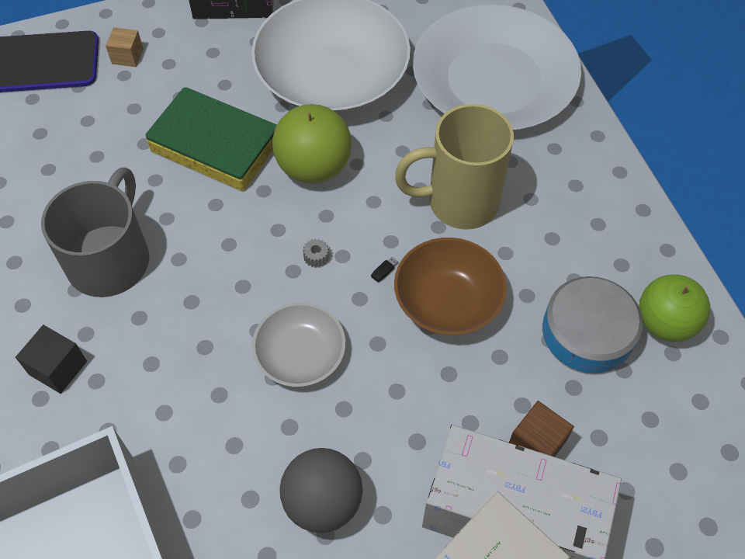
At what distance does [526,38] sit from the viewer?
102.5 centimetres

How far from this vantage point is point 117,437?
731 mm

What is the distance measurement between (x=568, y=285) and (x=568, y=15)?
4.343ft

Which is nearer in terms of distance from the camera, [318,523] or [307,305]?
[318,523]

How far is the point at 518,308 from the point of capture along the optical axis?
0.865 metres

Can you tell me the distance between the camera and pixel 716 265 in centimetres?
168.5

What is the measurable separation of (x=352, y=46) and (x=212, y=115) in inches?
7.32

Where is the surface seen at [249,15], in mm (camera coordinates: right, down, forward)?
(-140, -300, 1050)

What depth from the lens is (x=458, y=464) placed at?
28.26 inches

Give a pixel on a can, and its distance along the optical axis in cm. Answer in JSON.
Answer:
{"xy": [592, 324], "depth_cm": 81.7}

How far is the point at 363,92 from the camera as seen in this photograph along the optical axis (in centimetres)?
99.3

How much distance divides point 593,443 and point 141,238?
449mm

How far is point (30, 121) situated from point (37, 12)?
3.823ft

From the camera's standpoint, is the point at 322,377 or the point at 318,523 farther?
the point at 322,377

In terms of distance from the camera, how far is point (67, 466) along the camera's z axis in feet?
2.418

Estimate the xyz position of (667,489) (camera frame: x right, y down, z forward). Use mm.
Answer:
(248, 177, 779)

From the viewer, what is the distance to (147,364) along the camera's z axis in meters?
0.836

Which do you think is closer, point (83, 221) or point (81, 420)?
point (81, 420)
